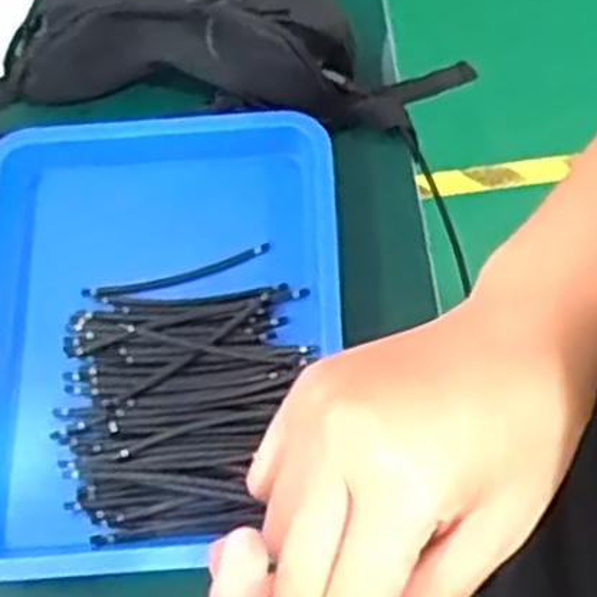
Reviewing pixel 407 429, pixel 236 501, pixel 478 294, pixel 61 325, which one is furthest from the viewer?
pixel 61 325

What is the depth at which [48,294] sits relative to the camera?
0.727 meters

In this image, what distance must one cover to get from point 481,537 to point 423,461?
0.116 feet

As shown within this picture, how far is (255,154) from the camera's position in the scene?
2.446ft

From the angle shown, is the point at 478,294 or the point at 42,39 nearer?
the point at 478,294

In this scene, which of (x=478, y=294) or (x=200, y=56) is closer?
(x=478, y=294)

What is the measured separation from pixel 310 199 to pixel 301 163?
0.097 feet

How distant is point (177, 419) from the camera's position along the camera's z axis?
25.95 inches

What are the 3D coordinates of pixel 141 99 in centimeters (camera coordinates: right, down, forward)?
(-12.7, -16.1, 78.7)

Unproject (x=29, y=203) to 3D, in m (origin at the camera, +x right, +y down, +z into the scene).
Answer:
(-0.206, -0.073, 0.756)

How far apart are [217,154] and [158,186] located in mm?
52

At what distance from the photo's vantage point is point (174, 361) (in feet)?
2.239

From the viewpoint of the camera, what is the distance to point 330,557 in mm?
274

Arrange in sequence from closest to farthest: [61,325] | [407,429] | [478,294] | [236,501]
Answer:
[407,429] < [478,294] < [236,501] < [61,325]

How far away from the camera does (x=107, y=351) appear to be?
697 mm

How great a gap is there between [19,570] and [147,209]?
10.80 inches

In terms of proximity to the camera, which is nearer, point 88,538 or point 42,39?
point 88,538

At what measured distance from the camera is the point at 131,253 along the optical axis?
73.4cm

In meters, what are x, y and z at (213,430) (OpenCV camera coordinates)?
(-0.056, 0.088, 0.656)

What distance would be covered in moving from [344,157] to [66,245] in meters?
0.224

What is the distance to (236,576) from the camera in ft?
0.926

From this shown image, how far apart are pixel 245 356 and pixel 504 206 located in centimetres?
95.6

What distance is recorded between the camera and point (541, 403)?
287 millimetres
